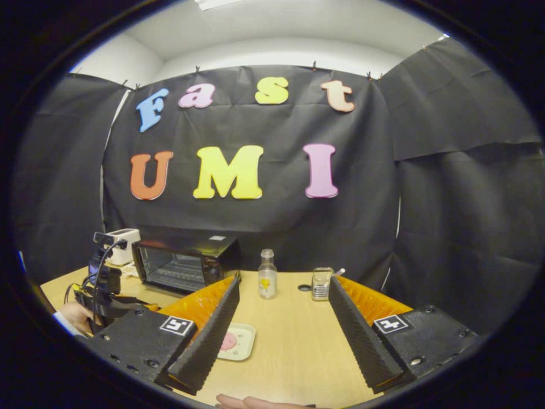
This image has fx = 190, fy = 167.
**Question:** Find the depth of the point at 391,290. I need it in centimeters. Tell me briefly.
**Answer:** It's about 74.1 cm away.

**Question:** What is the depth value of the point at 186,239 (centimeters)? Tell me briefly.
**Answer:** Depth: 62.1 cm.

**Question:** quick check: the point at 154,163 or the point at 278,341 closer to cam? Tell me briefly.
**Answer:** The point at 278,341, I think.

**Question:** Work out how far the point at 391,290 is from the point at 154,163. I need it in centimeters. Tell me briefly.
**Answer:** My estimate is 152.2 cm.

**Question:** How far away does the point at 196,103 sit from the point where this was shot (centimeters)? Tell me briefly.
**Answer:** About 84.4 cm from the camera.

